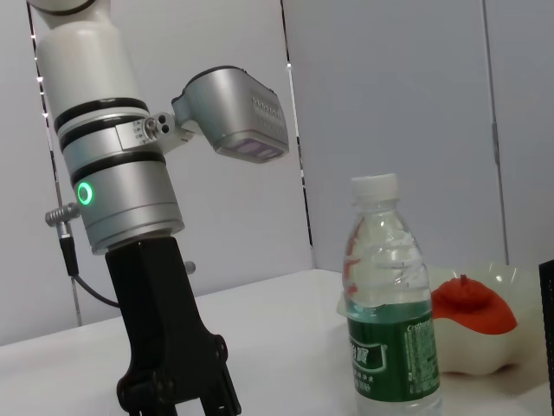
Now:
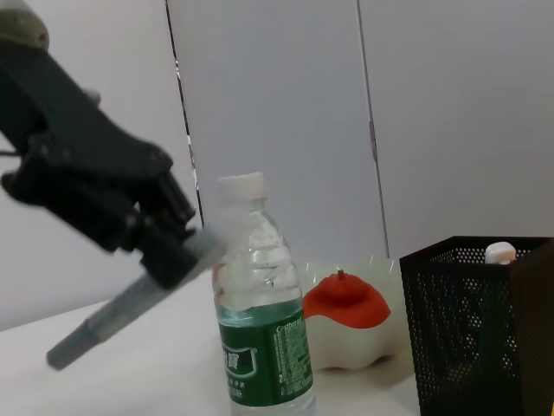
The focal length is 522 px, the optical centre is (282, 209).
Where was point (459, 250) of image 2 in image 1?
out of view
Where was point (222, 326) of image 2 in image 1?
[351, 320]
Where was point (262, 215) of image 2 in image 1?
[394, 215]
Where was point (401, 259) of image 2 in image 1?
[540, 265]
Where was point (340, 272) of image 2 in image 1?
[463, 277]
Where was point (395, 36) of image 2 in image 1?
[524, 36]
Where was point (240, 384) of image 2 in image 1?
[368, 378]
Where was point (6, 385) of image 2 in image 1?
hidden
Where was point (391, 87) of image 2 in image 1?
[518, 89]
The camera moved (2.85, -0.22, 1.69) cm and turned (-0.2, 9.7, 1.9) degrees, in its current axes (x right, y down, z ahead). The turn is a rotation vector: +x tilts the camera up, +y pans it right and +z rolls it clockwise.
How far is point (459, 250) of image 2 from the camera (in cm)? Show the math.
Same point in image 1: out of view, so can't triangulate
Depth ≈ 38.5 cm
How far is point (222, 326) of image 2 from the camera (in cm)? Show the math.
Same point in image 1: (351, 320)
Lens distortion: small
With the camera's turn undone = (351, 320) rotated by (0.2, -9.7, -1.9) degrees = (266, 316)
Shift in x = 266 − 222 = 44 px
Pixels from centre = 266 − 282 = -16 px
Depth = (focal length × move right − pixels from centre × move ahead) ÷ shift = (522 × 2.85 − (-16) × 1.69) ÷ 44 = (1487.7 − (-27.04)) ÷ 44 = 1514.74 ÷ 44 = 34.4 cm
